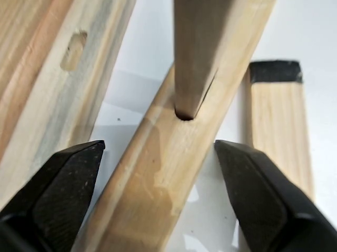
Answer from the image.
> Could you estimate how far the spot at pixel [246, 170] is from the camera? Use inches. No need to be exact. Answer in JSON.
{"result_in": 3}
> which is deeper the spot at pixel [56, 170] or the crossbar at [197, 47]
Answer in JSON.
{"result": "spot at pixel [56, 170]"}
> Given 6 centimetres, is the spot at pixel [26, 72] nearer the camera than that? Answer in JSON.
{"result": false}
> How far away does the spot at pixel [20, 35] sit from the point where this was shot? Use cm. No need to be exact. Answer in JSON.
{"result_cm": 13}
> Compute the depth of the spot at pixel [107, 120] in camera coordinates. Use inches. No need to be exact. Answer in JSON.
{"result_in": 5}
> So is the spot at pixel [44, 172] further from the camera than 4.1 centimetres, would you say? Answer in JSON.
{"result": true}
